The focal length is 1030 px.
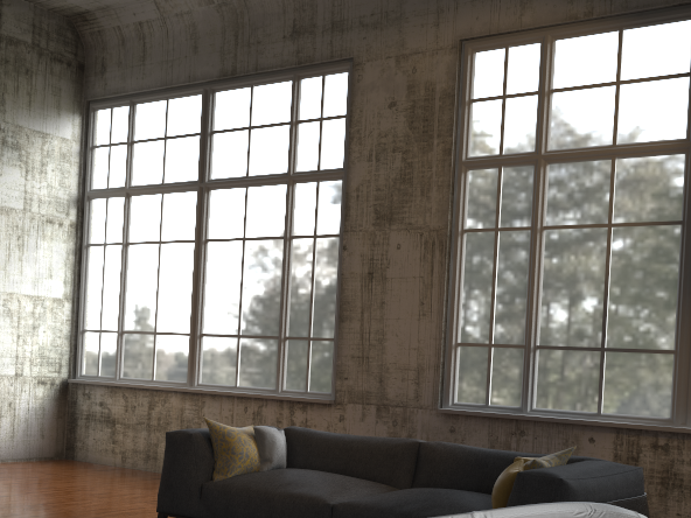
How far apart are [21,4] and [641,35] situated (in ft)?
22.3

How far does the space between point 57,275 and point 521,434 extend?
597 cm

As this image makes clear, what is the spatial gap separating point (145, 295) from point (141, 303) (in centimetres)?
11

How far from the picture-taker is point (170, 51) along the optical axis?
11.8 meters

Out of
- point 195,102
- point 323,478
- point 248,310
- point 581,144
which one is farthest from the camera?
point 195,102

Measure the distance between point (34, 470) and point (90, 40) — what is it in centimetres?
520

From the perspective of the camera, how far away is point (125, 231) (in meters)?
12.0

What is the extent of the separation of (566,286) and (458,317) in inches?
40.8

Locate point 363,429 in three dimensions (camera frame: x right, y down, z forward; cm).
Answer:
(18, 164, 992)

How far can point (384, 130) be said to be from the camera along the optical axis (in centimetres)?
1018

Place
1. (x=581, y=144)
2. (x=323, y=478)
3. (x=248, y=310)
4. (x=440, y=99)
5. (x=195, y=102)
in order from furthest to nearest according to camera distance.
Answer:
(x=195, y=102) → (x=248, y=310) → (x=440, y=99) → (x=581, y=144) → (x=323, y=478)

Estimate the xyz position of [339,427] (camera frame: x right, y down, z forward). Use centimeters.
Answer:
(-6, 165, 1007)

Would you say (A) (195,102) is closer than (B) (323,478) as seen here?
No

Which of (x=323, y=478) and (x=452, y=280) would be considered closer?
(x=323, y=478)

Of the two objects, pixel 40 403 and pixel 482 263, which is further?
pixel 40 403

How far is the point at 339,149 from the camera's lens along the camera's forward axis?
1052 centimetres

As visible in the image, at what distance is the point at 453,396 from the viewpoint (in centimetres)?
952

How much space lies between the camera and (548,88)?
9385 millimetres

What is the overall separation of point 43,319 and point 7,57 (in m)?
2.98

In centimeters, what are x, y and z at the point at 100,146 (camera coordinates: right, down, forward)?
(-293, -135, 1241)

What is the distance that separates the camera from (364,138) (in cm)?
1029

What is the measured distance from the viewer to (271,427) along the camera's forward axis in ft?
24.6

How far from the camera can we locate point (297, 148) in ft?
35.5
